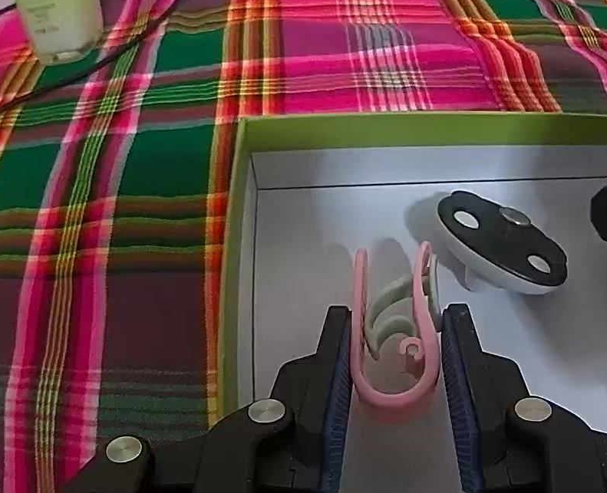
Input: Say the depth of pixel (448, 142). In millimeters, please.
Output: 151 millimeters
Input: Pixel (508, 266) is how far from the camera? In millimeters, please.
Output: 124 millimeters
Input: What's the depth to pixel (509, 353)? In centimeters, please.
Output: 13.3 centimeters
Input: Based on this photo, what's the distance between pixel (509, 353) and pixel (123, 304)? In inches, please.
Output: 4.9 inches
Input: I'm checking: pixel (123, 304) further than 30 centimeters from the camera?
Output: no
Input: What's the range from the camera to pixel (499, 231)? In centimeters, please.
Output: 13.4 centimeters
